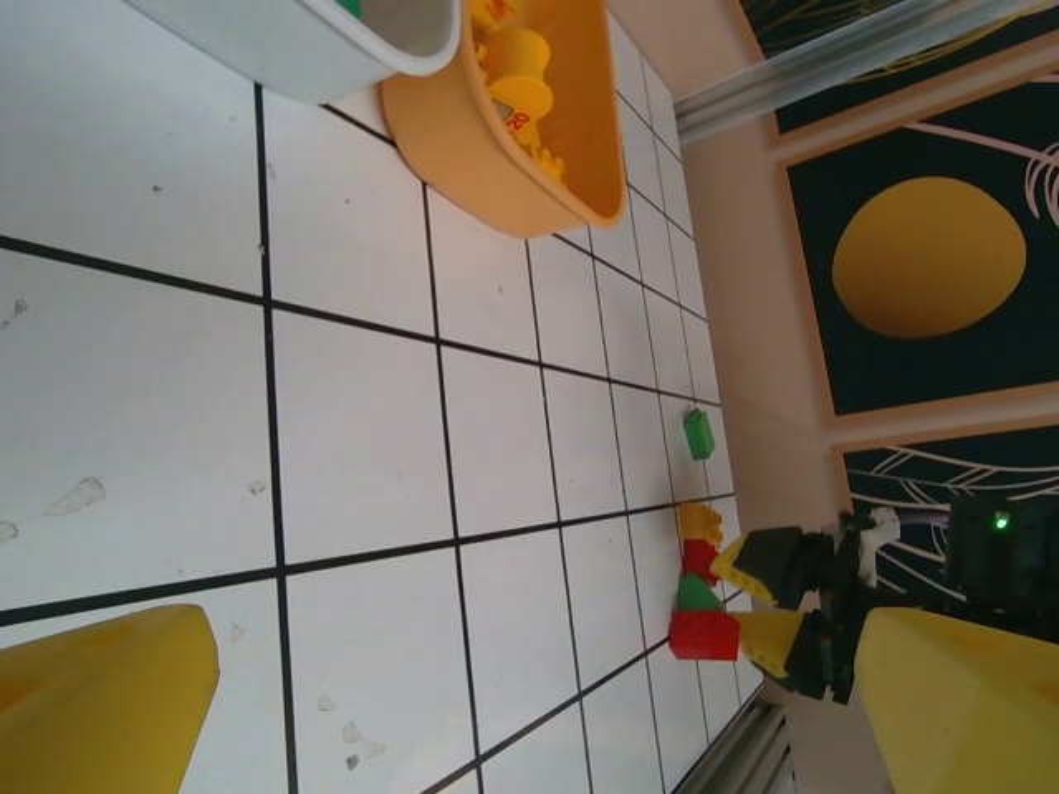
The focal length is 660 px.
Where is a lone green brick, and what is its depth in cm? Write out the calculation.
Position in the image: (697, 432)
Opposite edges: (692, 408), (706, 459)
Size in pixels = √((706 - 692)² + (459 - 408)²) = 53 px
Real size ≈ 5.0 cm
Distance from the camera = focal length · real size / size in pixels = 660 · 5.0 / 53 = 62.3 cm
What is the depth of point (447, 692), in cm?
29.1
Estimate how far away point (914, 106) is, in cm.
71.9
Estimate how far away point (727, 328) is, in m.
0.799
